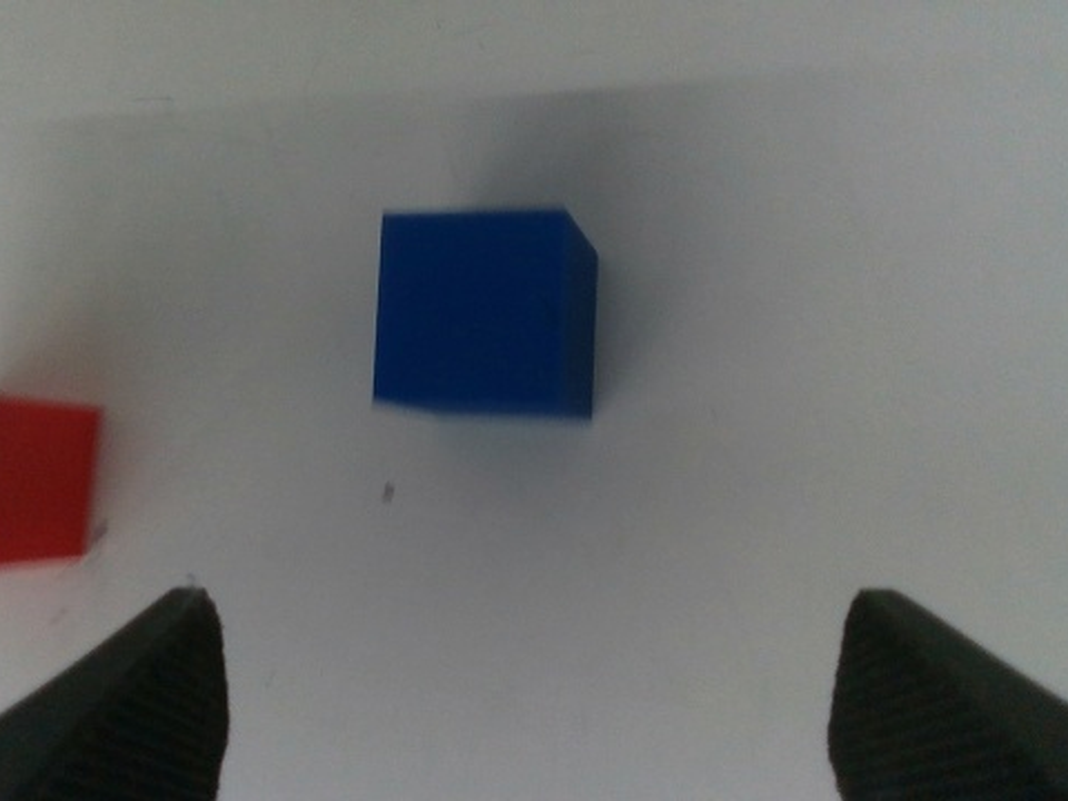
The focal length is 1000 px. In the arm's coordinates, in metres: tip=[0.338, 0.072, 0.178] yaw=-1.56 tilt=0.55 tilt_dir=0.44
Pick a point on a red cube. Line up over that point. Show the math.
Red cube: at (41, 434)
Spot straight below the gripper: (649, 605)
Error right in the picture ≈ -0.179 m
Error up in the picture ≈ 0.050 m
Picture right, in the arm's axes = (cos(yaw), sin(yaw)) = (cos(-1.56), sin(-1.56)) = (0.011, -1.000)
Picture up, in the arm's axes = (-sin(yaw), cos(yaw)) = (1.000, 0.011)
Move = error right * picture right + error up * picture up = -0.179 * (0.011, -1.000) + 0.050 * (1.000, 0.011) = (0.048, 0.180) m
Goal = tip + move = (0.338, 0.072) + (0.048, 0.180) = (0.386, 0.252) m
Distance to move = sqrt(0.048^2 + 0.180^2) = 0.186 m
Lined up before the move (within 0.02 m)? 0.186 >= 0.02, so no
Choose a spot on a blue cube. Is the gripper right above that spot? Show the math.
Blue cube: at (486, 270)
Spot straight below the gripper: (649, 605)
Error right in the picture ≈ -0.033 m
Error up in the picture ≈ 0.085 m
Picture right, in the arm's axes = (cos(yaw), sin(yaw)) = (cos(-1.56), sin(-1.56)) = (0.011, -1.000)
Picture up, in the arm's axes = (-sin(yaw), cos(yaw)) = (1.000, 0.011)
Move = error right * picture right + error up * picture up = -0.033 * (0.011, -1.000) + 0.085 * (1.000, 0.011) = (0.085, 0.034) m
Goal = tip + move = (0.338, 0.072) + (0.085, 0.034) = (0.423, 0.106) m
Distance to move = sqrt(0.085^2 + 0.034^2) = 0.092 m
Lined up (within 0.02 m)? 0.092 >= 0.02, so no
